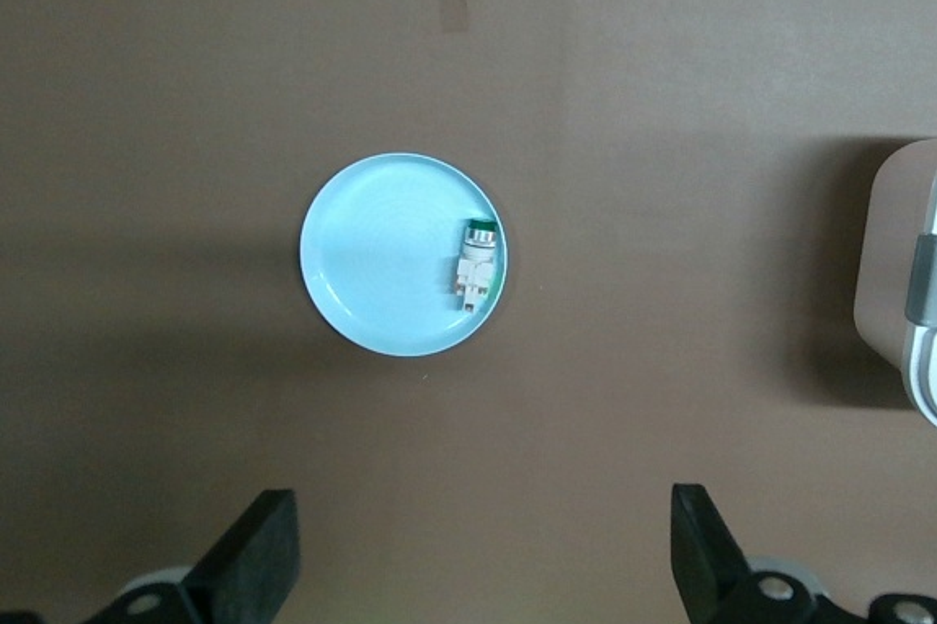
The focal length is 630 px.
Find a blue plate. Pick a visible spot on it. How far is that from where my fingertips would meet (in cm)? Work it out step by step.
Where the fingertips would meet: pixel (488, 501), depth ≈ 16.4 cm
Blue plate: pixel (382, 231), depth ≈ 57.4 cm
Forward = object depth − fingertip depth = 57.4 − 16.4 = 41.0 cm
Right of the fingertips ≈ -12.1 cm
Down from the fingertips ≈ -9.0 cm
Total distance = √(forward² + right² + down²) = √(41.0² + (-12.1)² + (-9.0)²) = 43.7 cm
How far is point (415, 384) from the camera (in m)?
0.605
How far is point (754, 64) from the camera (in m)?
0.550
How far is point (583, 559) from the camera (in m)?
0.640
